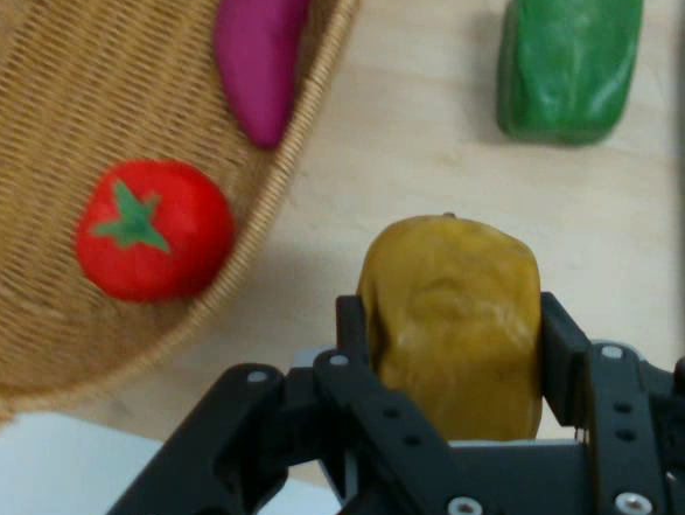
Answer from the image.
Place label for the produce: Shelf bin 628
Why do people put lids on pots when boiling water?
A lid traps heat, so the water boils faster.

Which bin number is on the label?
Shelf bin 628

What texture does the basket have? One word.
Woven

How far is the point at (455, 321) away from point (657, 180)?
256 millimetres

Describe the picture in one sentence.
A black robotic gripper holds a yellowish-brown toy vegetable above a light wooden surface, next to a woven basket with a red toy tomato and a purple item, and a green toy vegetable lies nearby.

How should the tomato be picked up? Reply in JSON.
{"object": "tomato", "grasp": "around the sides", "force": "gentle", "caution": "avoid hitting the basket rim"}

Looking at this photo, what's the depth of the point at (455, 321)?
173 millimetres

